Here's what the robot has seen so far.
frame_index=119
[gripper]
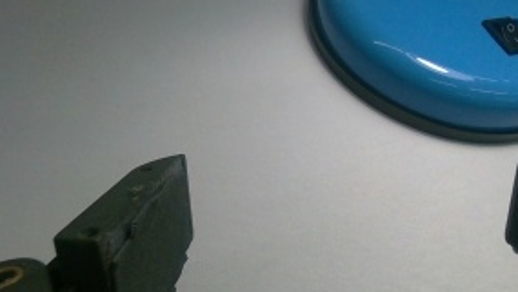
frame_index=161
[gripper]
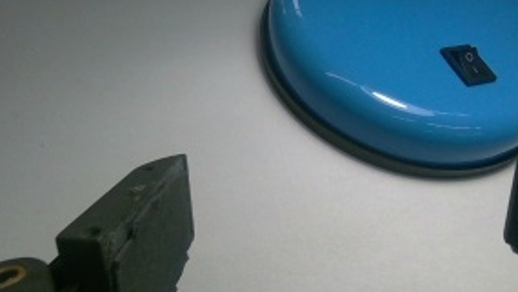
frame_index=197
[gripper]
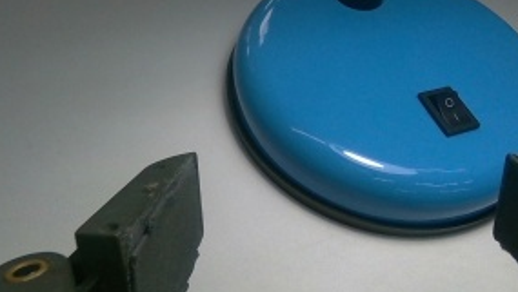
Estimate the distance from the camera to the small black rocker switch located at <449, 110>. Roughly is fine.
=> about 6 inches
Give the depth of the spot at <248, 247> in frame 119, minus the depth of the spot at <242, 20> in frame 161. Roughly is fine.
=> -3 inches
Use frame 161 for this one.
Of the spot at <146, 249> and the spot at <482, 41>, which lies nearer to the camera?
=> the spot at <146, 249>
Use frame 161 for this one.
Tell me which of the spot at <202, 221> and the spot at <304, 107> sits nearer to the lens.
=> the spot at <202, 221>
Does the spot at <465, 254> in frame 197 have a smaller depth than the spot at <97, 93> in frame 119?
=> yes
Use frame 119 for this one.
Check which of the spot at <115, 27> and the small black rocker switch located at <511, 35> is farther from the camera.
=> the spot at <115, 27>
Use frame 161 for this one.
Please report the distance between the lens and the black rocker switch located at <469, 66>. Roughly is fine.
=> about 6 inches
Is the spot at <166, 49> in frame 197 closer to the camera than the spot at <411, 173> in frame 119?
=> no
